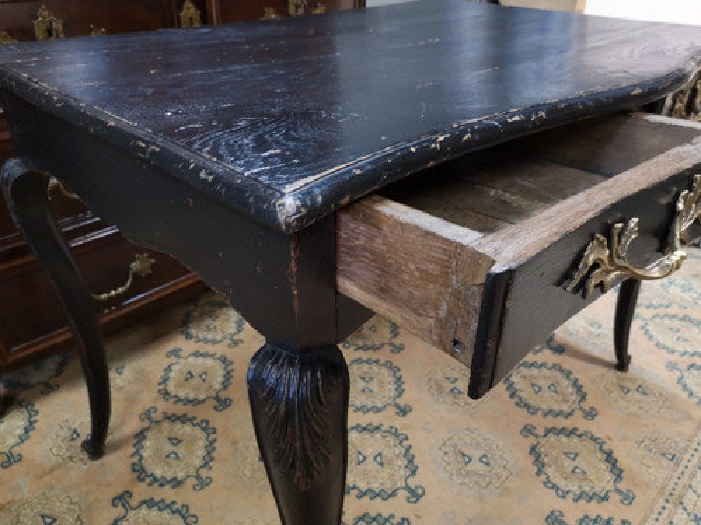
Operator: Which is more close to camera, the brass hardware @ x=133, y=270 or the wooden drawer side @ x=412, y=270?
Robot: wooden drawer side
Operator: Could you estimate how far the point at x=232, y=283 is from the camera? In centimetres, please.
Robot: 87.1
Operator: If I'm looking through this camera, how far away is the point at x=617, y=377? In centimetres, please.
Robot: 146.8
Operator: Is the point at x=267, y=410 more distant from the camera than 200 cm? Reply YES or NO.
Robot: NO
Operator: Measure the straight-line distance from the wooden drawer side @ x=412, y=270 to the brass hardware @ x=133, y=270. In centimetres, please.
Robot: 77.7
